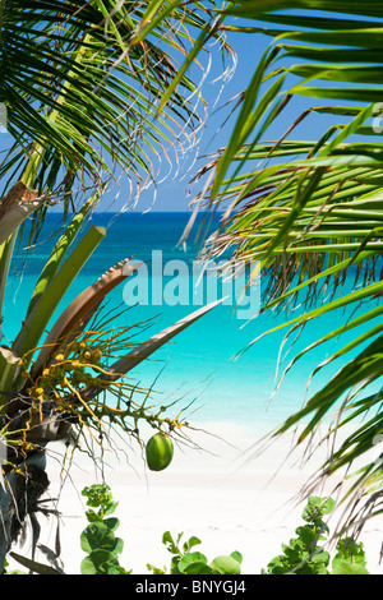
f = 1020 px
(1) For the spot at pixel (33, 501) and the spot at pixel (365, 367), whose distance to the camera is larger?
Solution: spot at pixel (33, 501)
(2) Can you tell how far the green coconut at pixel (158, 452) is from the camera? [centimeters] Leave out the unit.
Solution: 428
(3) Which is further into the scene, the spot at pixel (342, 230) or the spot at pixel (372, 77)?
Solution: spot at pixel (342, 230)
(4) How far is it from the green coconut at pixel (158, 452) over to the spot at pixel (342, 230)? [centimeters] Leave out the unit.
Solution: 141
